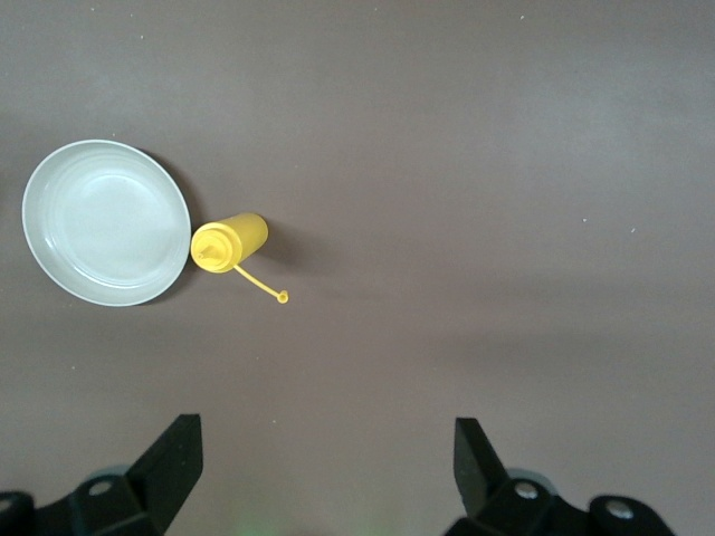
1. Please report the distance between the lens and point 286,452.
23.8in.
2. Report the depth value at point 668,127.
20.2in.
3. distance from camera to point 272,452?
23.8in.
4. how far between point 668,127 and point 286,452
25.3in.
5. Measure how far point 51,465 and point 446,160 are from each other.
26.8in.
